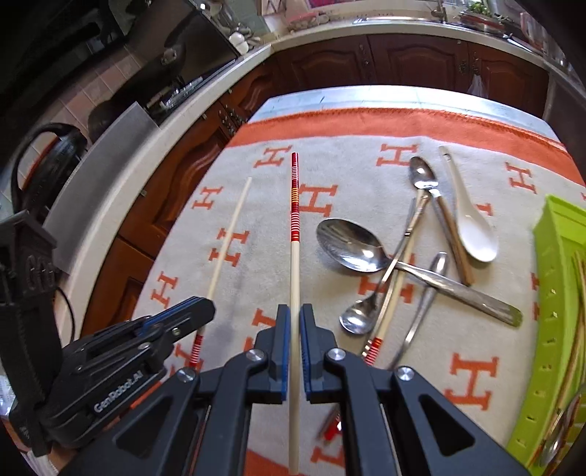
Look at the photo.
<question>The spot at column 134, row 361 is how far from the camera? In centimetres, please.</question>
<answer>Somewhere near 7.7 centimetres.</answer>
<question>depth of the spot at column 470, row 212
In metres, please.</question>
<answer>0.160 metres from the camera.</answer>
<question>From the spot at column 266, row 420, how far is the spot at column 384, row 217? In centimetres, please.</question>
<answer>Straight line: 21.1 centimetres.</answer>
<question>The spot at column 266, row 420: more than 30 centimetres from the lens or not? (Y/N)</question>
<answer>N</answer>
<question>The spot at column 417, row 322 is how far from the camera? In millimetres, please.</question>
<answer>Approximately 146 millimetres.</answer>
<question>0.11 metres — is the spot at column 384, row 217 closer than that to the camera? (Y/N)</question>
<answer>N</answer>
